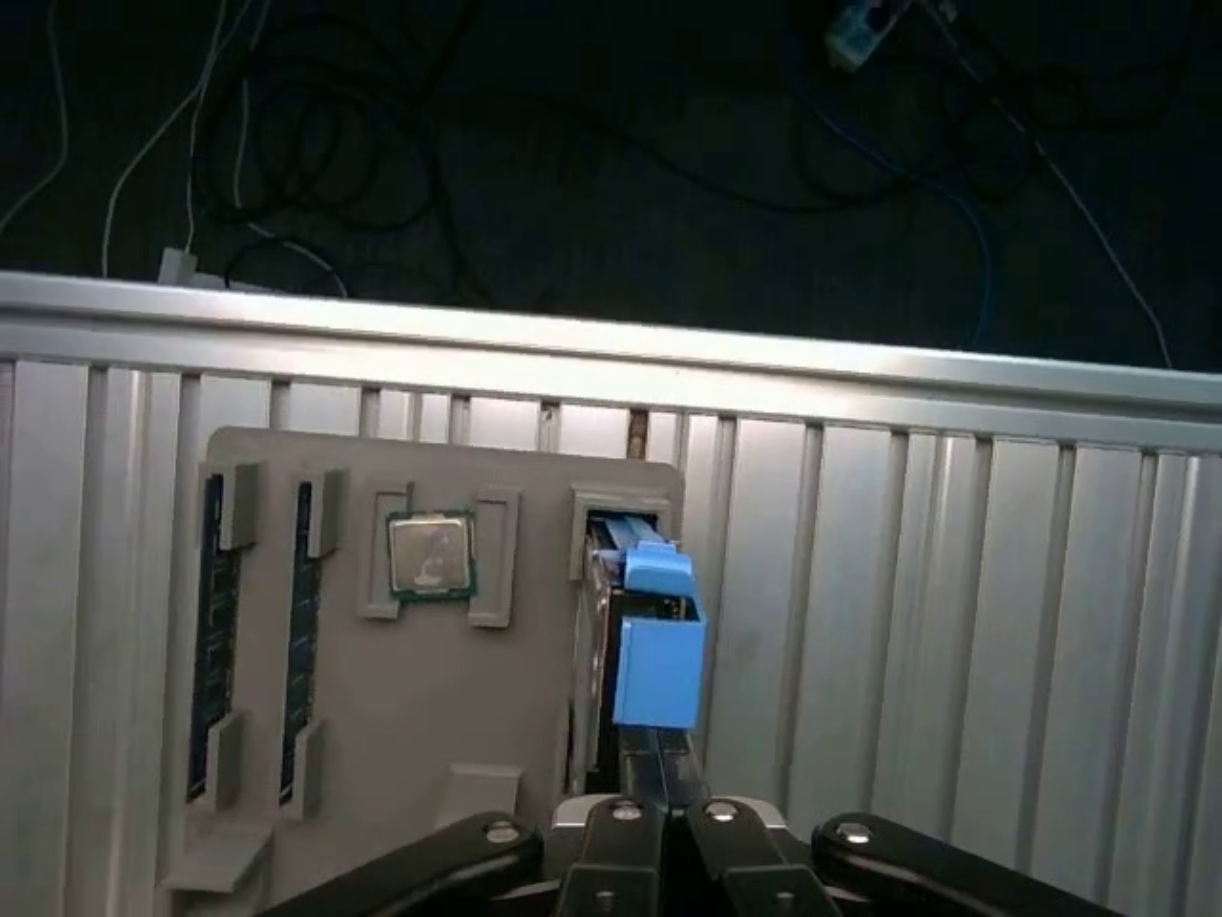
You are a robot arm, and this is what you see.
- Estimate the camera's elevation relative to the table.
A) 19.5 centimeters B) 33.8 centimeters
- B
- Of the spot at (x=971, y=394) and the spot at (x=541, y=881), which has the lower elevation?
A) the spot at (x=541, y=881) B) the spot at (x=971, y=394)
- B
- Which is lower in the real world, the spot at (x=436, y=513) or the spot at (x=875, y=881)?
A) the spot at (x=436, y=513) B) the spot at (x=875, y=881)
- A
